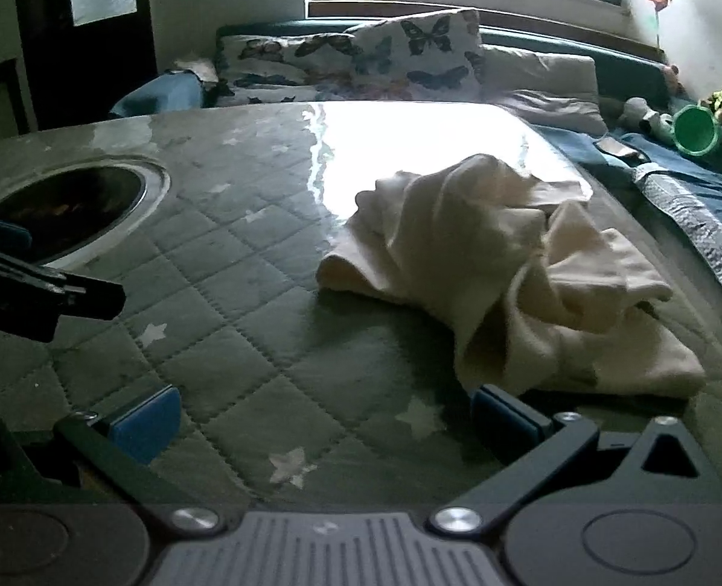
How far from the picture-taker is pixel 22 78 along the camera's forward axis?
182.0cm

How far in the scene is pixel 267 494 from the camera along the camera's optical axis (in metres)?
0.180

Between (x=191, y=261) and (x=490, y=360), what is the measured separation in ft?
0.734

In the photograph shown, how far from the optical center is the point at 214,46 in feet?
6.150

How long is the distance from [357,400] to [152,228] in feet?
0.808

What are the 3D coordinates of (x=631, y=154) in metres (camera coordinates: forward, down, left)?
(1.495, -0.536, -1.086)

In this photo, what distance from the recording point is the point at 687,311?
28.3 cm

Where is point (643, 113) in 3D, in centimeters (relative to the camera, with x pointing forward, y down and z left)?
(173.0, -84.4, -138.4)

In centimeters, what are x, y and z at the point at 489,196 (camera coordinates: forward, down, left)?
(24.3, -5.4, -7.3)

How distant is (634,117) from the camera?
69.47 inches

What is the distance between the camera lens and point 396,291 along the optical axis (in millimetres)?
280

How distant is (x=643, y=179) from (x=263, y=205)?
156.4 cm

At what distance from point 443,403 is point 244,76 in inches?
73.24

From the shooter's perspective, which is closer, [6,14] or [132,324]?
[132,324]

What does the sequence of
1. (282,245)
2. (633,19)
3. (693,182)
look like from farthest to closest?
(633,19), (693,182), (282,245)

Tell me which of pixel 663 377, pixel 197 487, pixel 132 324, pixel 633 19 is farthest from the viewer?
pixel 633 19

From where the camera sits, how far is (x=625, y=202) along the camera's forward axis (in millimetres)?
1484

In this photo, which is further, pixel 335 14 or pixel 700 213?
pixel 335 14

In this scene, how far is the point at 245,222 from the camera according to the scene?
362 mm

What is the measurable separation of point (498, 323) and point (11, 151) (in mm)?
813

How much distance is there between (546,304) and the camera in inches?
8.33

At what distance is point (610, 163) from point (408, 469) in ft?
5.363

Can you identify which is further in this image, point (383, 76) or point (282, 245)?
point (383, 76)
